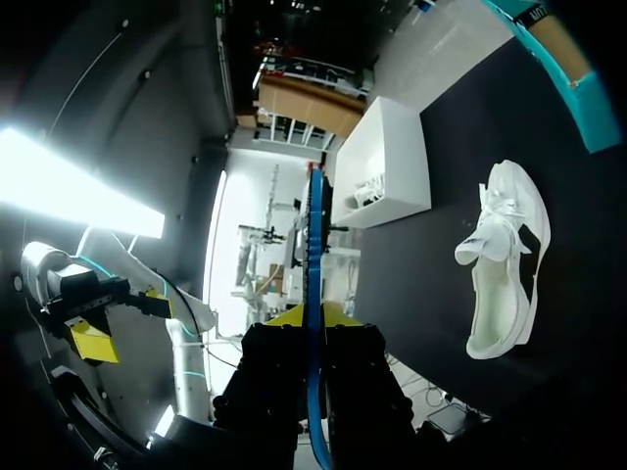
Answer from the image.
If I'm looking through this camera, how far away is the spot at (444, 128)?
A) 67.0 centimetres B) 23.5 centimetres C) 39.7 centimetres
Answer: C
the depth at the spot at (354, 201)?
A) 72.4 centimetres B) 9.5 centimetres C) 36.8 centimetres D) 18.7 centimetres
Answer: A
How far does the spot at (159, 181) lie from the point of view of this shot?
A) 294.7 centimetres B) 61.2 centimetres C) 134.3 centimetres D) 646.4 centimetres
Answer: A
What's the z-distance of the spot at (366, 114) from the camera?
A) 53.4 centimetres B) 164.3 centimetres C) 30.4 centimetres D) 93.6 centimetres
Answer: A
